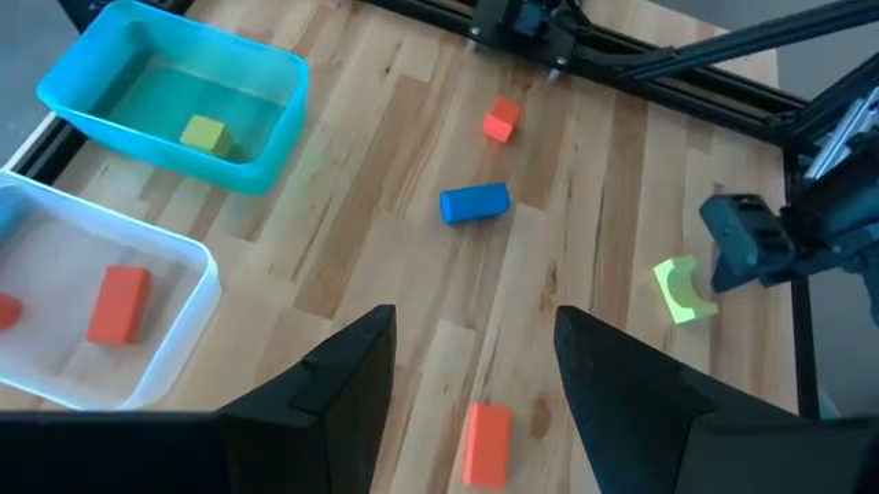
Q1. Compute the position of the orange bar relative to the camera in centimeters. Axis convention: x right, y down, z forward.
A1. (3.3, 15.2, 35.3)

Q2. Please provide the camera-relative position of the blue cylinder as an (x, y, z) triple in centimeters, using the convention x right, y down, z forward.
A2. (2.9, -4.5, 42.0)

